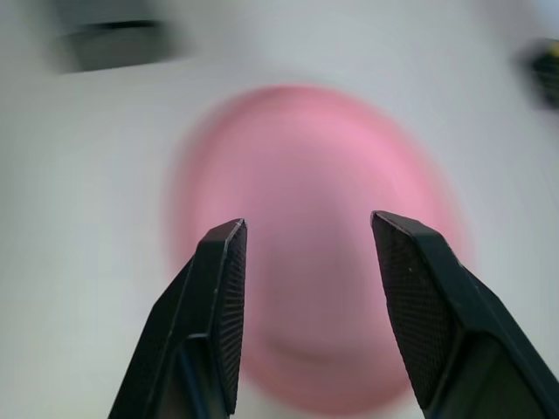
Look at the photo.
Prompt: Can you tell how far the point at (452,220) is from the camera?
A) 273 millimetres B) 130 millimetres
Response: A)

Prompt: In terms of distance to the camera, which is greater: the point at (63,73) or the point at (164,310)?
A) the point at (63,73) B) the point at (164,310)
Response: A)

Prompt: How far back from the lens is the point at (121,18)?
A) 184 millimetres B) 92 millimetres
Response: A)

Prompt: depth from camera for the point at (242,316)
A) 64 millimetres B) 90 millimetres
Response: B)

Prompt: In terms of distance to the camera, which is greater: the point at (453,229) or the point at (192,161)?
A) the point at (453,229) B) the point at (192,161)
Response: A)

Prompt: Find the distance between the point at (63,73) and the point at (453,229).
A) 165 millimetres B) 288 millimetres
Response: B)

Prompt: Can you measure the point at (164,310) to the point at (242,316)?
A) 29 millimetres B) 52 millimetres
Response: A)

